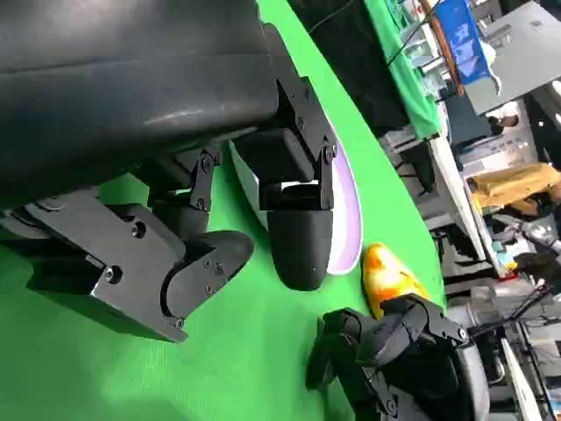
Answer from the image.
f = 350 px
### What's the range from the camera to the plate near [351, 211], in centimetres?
Estimated at 37 centimetres.

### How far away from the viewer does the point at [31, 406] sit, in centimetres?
Close to 11 centimetres.

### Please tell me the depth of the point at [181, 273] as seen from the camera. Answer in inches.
Roughly 4 inches.

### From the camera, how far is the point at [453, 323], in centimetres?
It's roughly 23 centimetres from the lens.

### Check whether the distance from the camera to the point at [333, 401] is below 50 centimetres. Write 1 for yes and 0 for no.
1

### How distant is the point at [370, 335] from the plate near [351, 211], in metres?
Looks like 0.18 metres.

